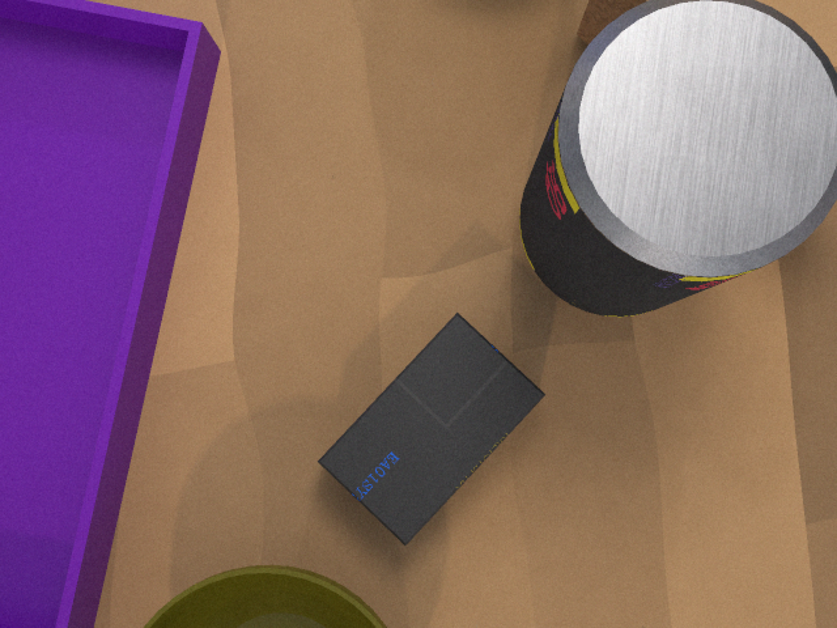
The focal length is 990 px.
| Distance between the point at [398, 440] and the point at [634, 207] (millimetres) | 124 mm |
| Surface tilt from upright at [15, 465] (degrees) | 90 deg |
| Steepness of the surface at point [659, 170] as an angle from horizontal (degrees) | 0 deg |
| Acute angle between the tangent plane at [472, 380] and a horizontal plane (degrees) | 0 deg |
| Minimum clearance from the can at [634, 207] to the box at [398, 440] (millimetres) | 28 mm |
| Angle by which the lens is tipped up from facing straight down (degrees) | 5 deg |
